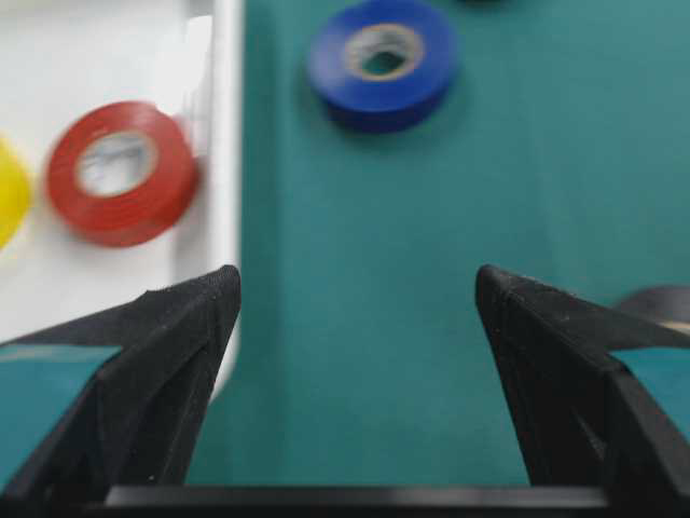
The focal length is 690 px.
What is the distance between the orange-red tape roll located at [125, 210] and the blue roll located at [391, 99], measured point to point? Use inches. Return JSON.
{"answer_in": 5}
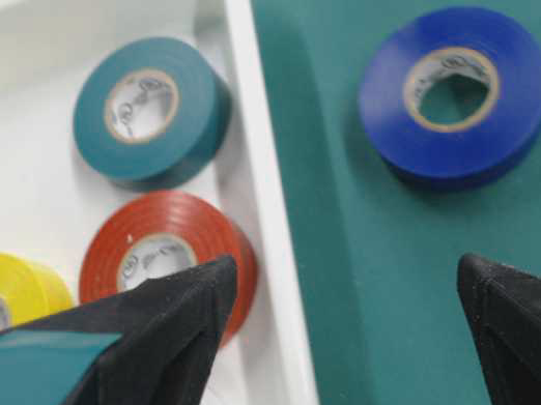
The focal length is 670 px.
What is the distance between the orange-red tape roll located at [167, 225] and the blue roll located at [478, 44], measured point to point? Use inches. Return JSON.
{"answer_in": 6}
